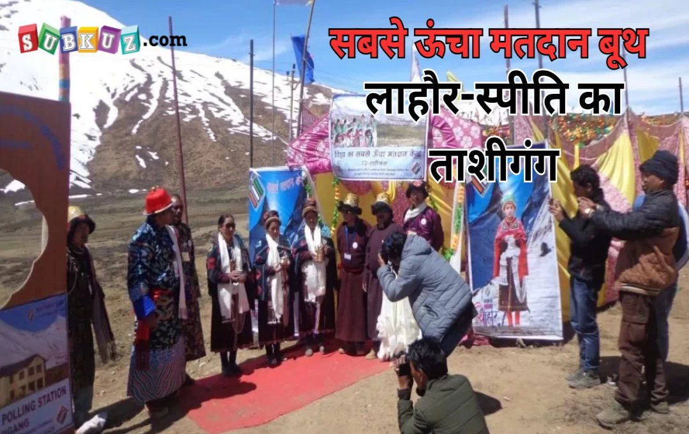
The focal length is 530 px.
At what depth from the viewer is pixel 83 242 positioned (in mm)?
4055

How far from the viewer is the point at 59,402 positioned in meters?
3.28

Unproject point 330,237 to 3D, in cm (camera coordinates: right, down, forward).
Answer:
(-14, 21, 554)

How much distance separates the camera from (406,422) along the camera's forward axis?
2596 mm

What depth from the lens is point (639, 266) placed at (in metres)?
3.43

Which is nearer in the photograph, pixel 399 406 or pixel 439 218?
pixel 399 406

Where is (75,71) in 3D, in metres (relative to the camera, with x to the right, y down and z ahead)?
(-32.98, -17.80, 65.56)

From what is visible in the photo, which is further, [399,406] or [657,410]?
[657,410]

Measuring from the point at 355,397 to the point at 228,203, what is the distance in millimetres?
21554

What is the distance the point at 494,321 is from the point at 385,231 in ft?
4.86

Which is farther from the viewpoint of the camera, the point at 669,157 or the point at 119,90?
the point at 119,90

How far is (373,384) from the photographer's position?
4570 mm

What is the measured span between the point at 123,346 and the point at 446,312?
4.66 metres

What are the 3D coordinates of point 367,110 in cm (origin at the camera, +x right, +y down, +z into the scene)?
(24, -113, 564)

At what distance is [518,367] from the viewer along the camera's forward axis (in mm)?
4777

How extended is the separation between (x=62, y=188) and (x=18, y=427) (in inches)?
53.8

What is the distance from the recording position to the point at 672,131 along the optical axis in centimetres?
945

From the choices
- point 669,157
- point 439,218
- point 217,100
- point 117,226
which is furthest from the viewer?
point 217,100

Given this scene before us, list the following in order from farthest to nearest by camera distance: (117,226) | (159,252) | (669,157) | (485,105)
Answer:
(117,226) → (485,105) → (159,252) → (669,157)

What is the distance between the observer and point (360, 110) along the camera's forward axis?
5.65 metres

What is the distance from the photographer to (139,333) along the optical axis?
3857 mm

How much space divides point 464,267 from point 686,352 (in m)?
2.14

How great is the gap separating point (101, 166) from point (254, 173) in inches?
1333
